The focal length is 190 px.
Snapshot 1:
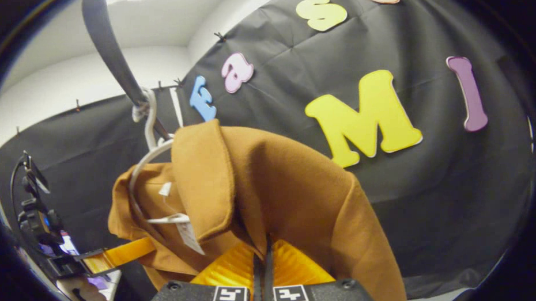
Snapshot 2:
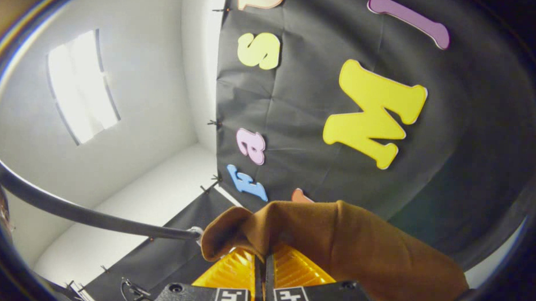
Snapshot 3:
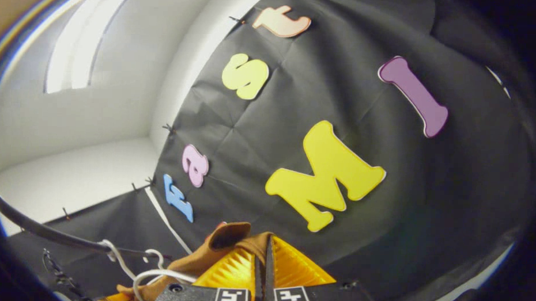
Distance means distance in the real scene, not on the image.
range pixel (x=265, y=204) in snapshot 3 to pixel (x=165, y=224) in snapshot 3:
68.4 cm
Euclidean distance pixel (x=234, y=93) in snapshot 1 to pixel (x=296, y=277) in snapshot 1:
88.4 cm
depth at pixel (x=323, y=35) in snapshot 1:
57.9 cm
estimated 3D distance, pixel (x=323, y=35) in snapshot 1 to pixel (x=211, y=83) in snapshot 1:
65.4 cm
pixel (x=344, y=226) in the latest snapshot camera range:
51.5 cm
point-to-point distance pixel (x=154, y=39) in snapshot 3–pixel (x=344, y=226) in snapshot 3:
223.3 cm
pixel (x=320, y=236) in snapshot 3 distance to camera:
55.7 cm
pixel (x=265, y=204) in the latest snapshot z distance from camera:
66.7 cm
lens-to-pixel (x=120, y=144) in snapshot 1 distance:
95.8 cm
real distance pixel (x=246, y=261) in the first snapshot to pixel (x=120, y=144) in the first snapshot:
131.2 cm
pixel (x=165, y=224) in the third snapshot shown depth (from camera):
88.5 cm
